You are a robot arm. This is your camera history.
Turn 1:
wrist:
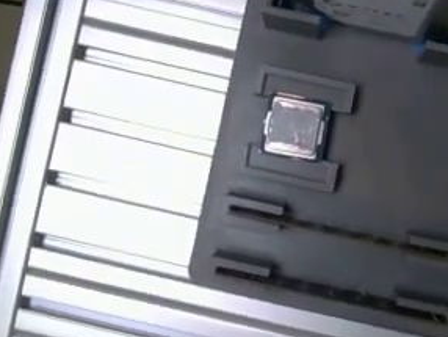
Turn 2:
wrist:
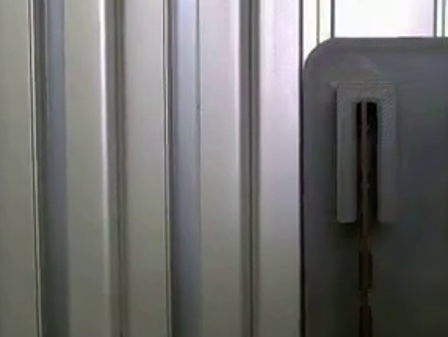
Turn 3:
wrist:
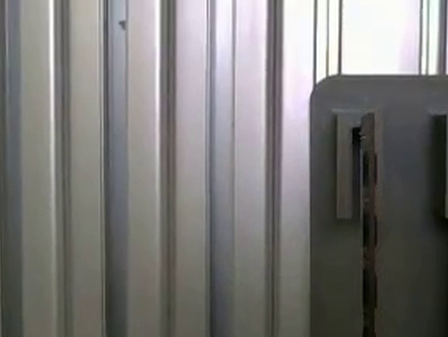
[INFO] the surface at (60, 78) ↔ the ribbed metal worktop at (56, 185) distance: 1.6 inches
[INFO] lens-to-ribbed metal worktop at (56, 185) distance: 9.6 inches
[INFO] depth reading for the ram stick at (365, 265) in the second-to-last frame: 6.7 inches
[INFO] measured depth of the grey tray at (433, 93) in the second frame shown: 6.5 inches
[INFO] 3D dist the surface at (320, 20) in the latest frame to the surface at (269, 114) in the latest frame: 1.5 inches
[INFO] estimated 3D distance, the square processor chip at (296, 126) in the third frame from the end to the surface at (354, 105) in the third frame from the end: 1.5 inches
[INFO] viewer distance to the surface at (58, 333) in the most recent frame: 9.7 inches
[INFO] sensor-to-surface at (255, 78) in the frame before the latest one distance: 7.1 inches
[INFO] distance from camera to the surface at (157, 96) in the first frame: 15.3 inches
